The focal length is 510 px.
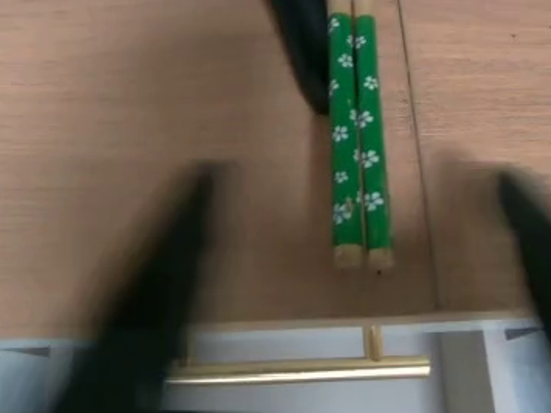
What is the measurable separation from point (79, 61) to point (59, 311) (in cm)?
8.3

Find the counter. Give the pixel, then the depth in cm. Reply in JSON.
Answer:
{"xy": [58, 221], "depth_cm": 15.4}

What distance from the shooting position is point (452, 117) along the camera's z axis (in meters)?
0.16

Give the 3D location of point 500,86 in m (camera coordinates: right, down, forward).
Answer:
(0.077, -0.041, 0.164)

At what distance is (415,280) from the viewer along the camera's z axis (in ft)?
0.48

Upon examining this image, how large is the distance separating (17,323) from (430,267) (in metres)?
0.12

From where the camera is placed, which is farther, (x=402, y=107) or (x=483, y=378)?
(x=483, y=378)

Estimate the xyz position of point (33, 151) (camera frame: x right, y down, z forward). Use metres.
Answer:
(-0.075, -0.017, 0.163)

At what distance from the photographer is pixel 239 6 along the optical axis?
0.593 ft

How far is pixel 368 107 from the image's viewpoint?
0.487ft

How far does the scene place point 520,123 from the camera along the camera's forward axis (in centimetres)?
15.9

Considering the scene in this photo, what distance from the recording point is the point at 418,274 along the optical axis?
14.6cm

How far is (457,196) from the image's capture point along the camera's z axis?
15.1 cm

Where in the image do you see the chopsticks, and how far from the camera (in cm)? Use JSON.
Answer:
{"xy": [353, 112], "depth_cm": 14.9}

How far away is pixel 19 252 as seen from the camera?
15.2cm

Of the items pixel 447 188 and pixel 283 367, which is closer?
pixel 447 188

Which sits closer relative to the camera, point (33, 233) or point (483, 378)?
point (33, 233)

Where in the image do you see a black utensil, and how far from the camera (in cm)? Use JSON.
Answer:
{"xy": [283, 3], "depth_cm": 16.7}

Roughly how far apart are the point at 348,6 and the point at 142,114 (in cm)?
7.6

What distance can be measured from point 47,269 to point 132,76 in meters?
0.07
